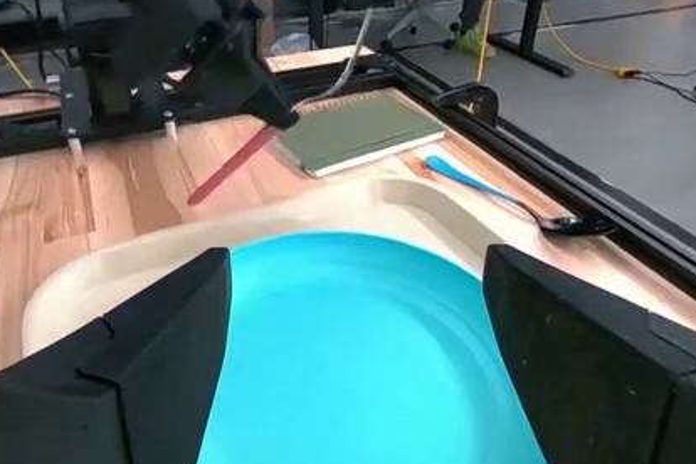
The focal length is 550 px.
Is the gripper located left or right of the blue-handled spoon located at (562,226) in the camera view?
left
In this image, would the plate located at (363,385) be right or left of the blue-handled spoon located at (562,226)?
left
In the image, is the blue-handled spoon located at (562,226) down or up with respect to the plate located at (363,385)?
up
